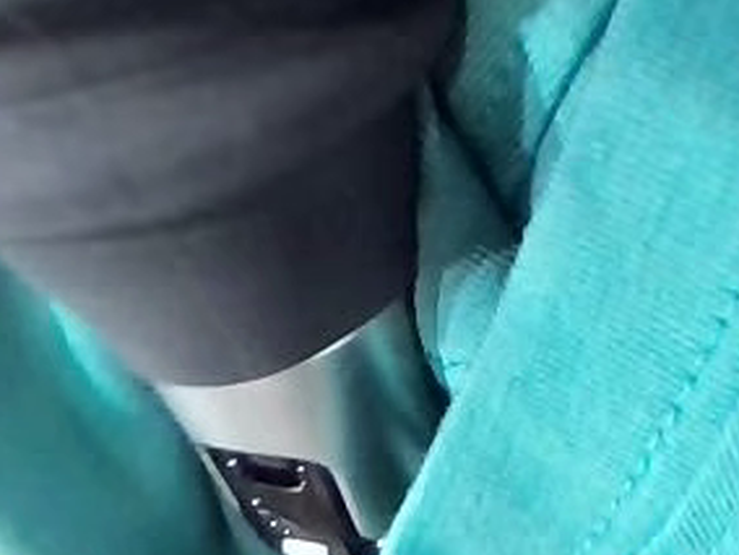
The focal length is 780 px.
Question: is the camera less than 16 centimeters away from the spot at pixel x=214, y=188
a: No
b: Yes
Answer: b

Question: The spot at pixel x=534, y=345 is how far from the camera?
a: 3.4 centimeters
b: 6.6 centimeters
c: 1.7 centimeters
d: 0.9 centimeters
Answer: b

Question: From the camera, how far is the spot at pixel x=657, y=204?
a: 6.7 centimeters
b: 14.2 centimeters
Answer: a

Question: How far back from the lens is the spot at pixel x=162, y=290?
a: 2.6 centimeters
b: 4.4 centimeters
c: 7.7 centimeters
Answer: c

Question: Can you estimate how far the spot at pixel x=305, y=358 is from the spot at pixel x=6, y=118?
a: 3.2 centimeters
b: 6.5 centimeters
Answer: a

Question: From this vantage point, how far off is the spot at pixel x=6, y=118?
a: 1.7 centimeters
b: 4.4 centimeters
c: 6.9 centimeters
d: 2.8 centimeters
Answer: c

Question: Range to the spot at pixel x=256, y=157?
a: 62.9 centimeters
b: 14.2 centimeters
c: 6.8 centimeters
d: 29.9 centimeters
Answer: c

